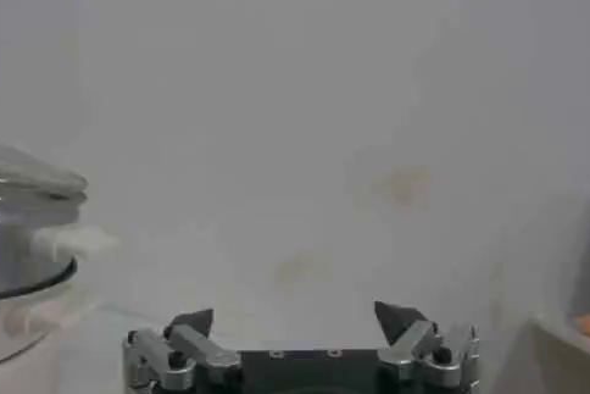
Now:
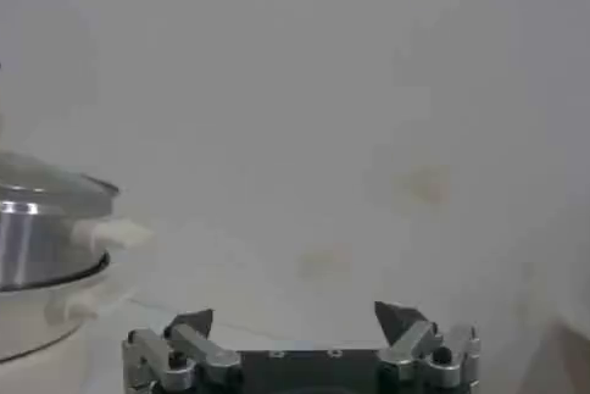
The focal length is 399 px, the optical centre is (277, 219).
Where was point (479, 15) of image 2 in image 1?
[449, 22]
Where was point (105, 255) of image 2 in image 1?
[72, 263]
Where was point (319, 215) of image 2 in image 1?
[296, 219]
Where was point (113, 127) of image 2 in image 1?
[87, 133]
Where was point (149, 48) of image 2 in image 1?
[122, 53]
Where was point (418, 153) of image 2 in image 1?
[392, 157]
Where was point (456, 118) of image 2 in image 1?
[428, 123]
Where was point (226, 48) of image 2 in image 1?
[200, 53]
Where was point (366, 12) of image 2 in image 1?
[339, 19]
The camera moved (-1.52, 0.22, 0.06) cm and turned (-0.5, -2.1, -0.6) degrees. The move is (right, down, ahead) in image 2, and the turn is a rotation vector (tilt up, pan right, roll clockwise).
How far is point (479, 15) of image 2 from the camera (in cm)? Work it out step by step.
Same point in image 1: (449, 22)
Lens distortion: small
With the camera's turn undone = (449, 22) rotated by (0.5, 2.1, 0.6) degrees = (470, 16)
Parallax in x = 470 - 479 = -9 px, too small to triangulate
Estimated depth: about 63.6 cm
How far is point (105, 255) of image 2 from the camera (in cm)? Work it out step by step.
Same point in image 1: (72, 263)
Lens distortion: small
With the camera's turn undone = (72, 263) rotated by (0.5, 2.1, 0.6) degrees = (90, 257)
Parallax in x = 90 - 105 = -15 px
Pixels from centre = 90 - 277 = -187 px
Depth = (focal length * move right - pixels from centre * move ahead) / parallax = (399 * (-1.52) - (-187) * 0.06) / (-15) = (-606.48 - (-11.22)) / (-15) = -595.26 / (-15) = 39.7 cm
